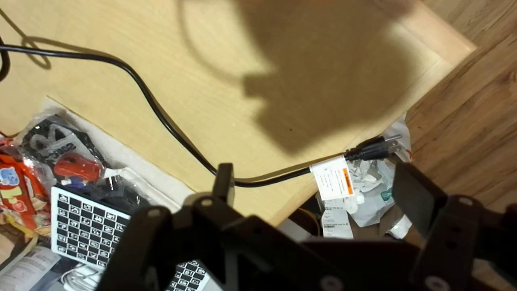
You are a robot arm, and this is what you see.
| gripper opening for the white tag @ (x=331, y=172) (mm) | 45 |
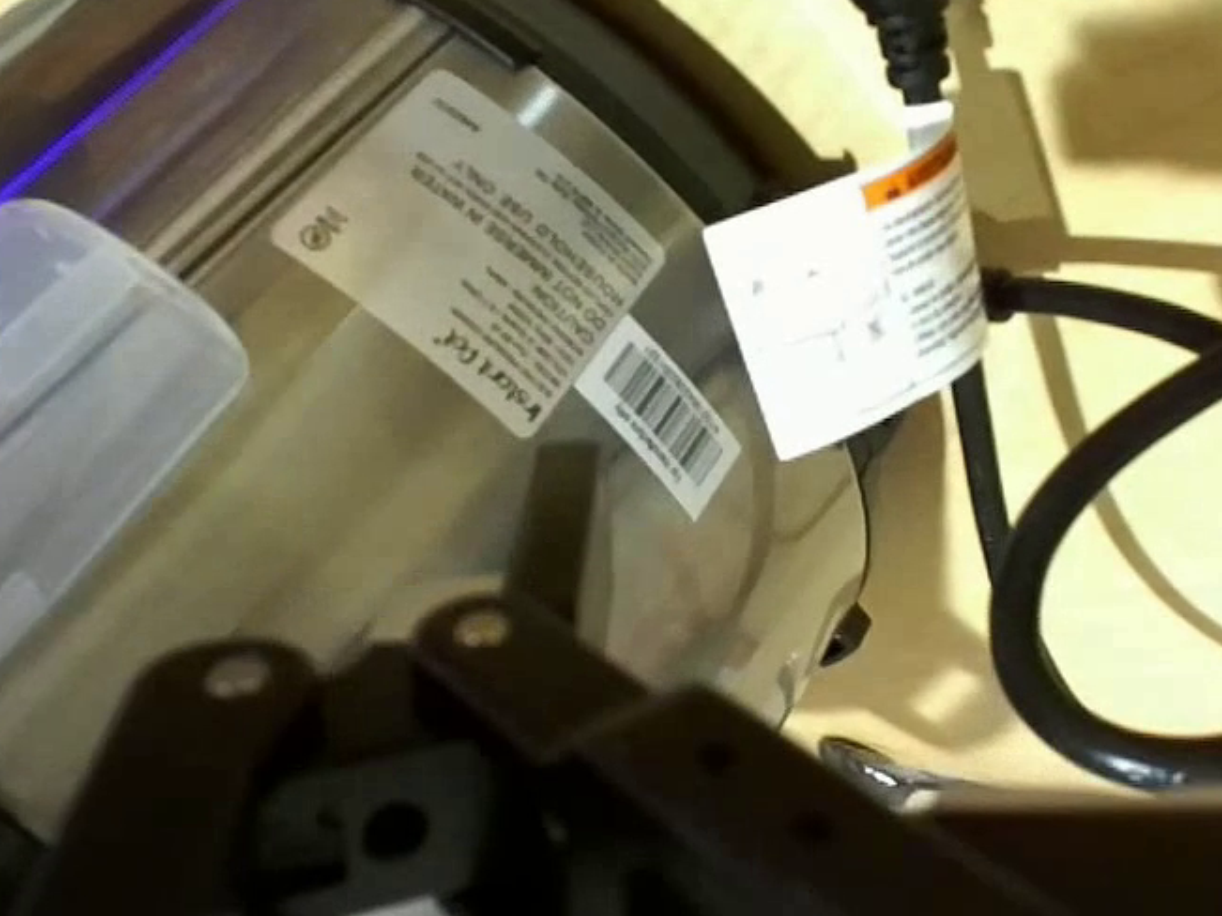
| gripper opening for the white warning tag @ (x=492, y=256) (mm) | 60 |
